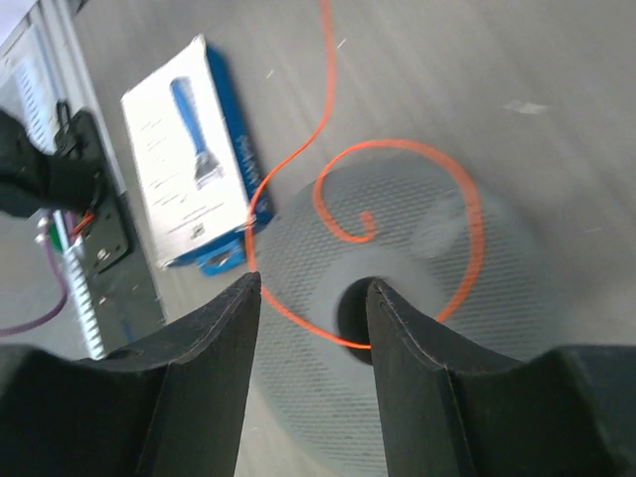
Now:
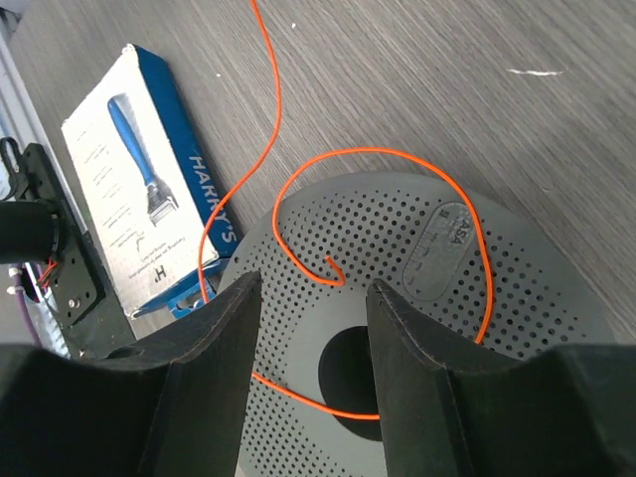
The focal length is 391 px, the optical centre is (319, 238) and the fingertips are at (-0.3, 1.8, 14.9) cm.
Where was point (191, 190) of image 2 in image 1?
[237, 163]
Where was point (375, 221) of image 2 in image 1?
[393, 198]
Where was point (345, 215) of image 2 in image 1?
[369, 193]
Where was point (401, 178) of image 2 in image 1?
[416, 170]
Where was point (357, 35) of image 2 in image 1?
[394, 58]
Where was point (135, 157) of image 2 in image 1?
[189, 131]
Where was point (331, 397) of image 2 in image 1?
[345, 329]
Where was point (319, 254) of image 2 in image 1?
[347, 220]
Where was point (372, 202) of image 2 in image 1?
[392, 185]
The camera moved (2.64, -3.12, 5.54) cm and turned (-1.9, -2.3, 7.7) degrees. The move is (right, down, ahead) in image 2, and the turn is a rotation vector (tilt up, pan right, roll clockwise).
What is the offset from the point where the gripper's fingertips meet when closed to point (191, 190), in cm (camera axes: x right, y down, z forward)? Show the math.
Same point in image 1: (237, 163)
Lens distortion: small
Without the rotation = (237, 163) rotated by (1.9, 2.3, -7.7) degrees = (243, 161)
Disparity in x = 243 - 191 = 52 px
Pixels from centre = 243 - 319 = -76 px
Depth = (focal length * move right - pixels from centre * move ahead) / disparity = (391 * 2.64 - (-76) * 5.54) / 52 = (1032.24 - (-421.04)) / 52 = 1453.28 / 52 = 27.9 cm
Right of the camera = (x - centre x) * depth / focal length = (191 - 319) * 27.9 / 391 = -9.1 cm
Down from the camera = (y - centre y) * depth / focal length = (190 - 238) * 27.9 / 391 = -3.4 cm
Offset = (right, down, depth) - fingertips = (-9.1, -3.4, 27.9) - (-0.3, 1.8, 14.9) = (-8.8, -5.2, 13.0) cm
If I closed now, would that point be between the fingertips? no
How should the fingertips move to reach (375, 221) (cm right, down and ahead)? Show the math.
Same point in image 1: (393, 198)
Lens distortion: small
Without the rotation = (393, 198) rotated by (1.9, 2.3, -7.7) degrees = (403, 174)
Disparity in y = 174 - 221 = -47 px
Pixels from centre = 174 - 238 = -64 px
Depth = (focal length * move down - pixels from centre * move ahead) / disparity = (391 * (-3.12) - (-64) * 5.54) / (-47) = (-1219.92 - (-354.56)) / (-47) = -865.36 / (-47) = 18.4 cm
Right of the camera = (x - centre x) * depth / focal length = (375 - 319) * 18.4 / 391 = 2.6 cm
Down from the camera = (y - centre y) * depth / focal length = (221 - 238) * 18.4 / 391 = -0.8 cm
Offset = (right, down, depth) - fingertips = (2.6, -0.8, 18.4) - (-0.3, 1.8, 14.9) = (2.9, -2.6, 3.5) cm
If I closed now, would that point be between the fingertips? no
